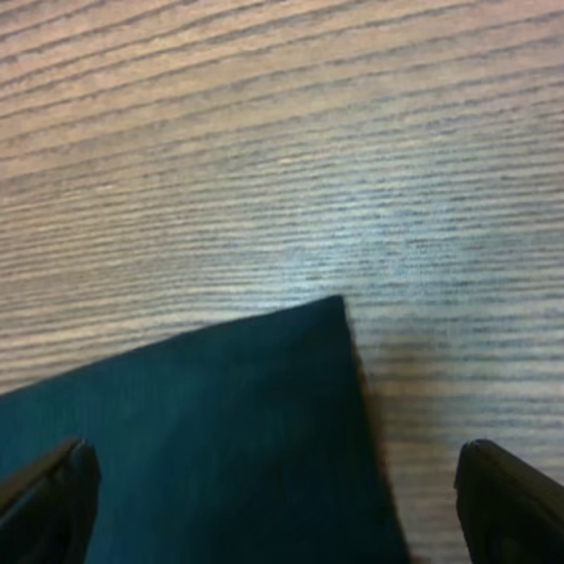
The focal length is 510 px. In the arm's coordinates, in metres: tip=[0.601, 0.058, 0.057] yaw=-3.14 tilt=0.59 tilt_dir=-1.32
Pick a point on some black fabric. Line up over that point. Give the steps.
Black fabric: pixel (220, 417)
Spot straight below the gripper: (308, 424)
Gap right in the image ≈ -0.027 m
Gap up in the image ≈ 0.001 m
Image right, in the arm's axes = (cos(yaw), sin(yaw)) = (cos(-3.14), sin(-3.14)) = (-1.000, -0.002)
Image up, in the arm's axes = (-sin(yaw), cos(yaw)) = (0.002, -1.000)
Move = gap right × image right + gap up × image up = -0.027 × (-1.000, -0.002) + 0.001 × (0.002, -1.000) = (0.027, -0.001) m
Goal = tip + move = (0.601, 0.058) + (0.027, -0.001) = (0.628, 0.057) m
Length of the move = √(0.027² + (-0.001)²) = 0.027 m
Lined up to begin with (within 0.02 m)? 0.027 ≥ 0.02, so no
